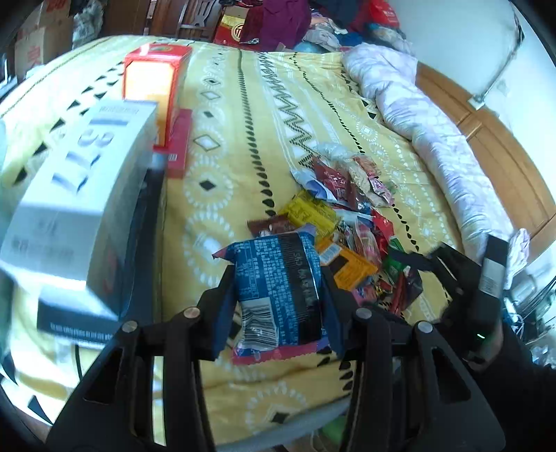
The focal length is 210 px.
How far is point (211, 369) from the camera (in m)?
0.16
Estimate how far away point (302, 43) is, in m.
1.17
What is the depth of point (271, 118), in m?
0.48
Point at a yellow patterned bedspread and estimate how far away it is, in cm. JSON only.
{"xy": [261, 109], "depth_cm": 48.5}
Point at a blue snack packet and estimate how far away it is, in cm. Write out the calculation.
Location: (277, 269)
Edges: (238, 300), (320, 282)
Apparent size = √((320 - 238)² + (300 - 282)²) = 84 px
Real size ≈ 4.4 cm
Distance = focal length × real size / apparent size = 210 × 4.4 / 84 = 11.0 cm
